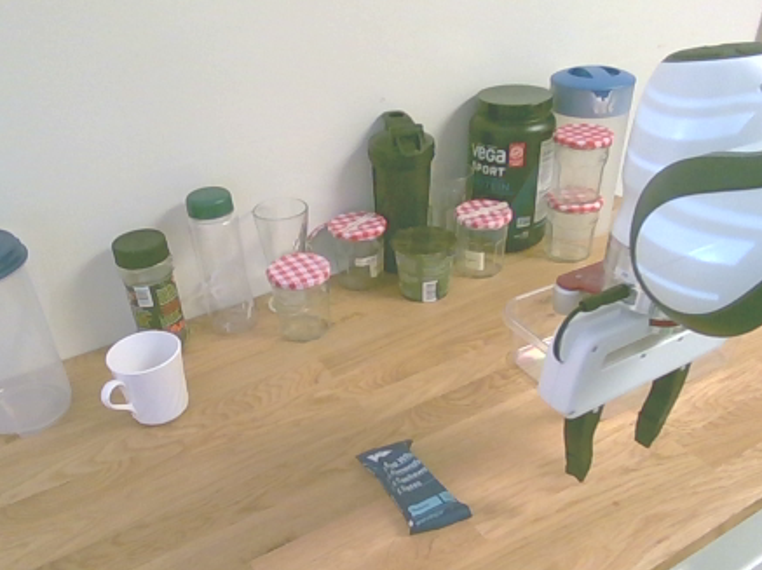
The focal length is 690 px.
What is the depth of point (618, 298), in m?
0.506
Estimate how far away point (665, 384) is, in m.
0.607
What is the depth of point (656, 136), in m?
0.451
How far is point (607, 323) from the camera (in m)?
0.502
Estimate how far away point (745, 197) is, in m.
0.340
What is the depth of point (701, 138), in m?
0.434
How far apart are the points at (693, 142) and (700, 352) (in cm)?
21.3
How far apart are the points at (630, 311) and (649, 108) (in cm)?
14.3
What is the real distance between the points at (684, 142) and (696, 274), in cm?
12.5
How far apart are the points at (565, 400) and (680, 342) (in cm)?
12.3
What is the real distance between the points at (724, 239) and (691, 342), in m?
0.243
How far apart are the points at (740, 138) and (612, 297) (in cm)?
12.8
